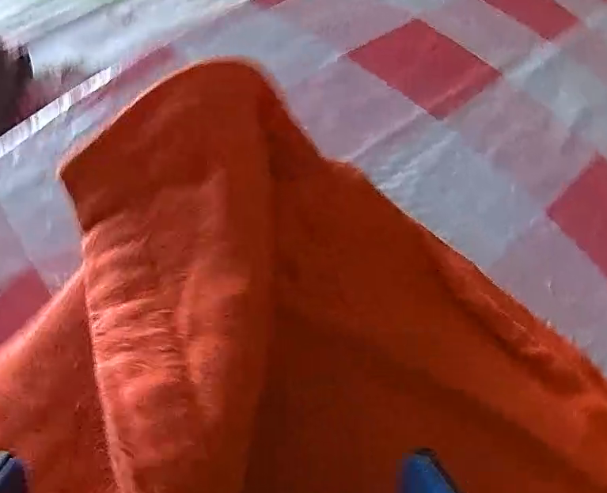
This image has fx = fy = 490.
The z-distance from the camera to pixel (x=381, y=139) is 20 cm.
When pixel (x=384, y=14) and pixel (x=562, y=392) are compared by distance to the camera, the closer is pixel (x=562, y=392).
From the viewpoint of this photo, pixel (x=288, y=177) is 17 cm away.
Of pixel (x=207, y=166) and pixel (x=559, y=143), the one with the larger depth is pixel (x=559, y=143).
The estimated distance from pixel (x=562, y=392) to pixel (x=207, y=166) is 13 cm.
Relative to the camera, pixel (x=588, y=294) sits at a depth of 17 cm.
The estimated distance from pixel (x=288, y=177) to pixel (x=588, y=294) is 12 cm.
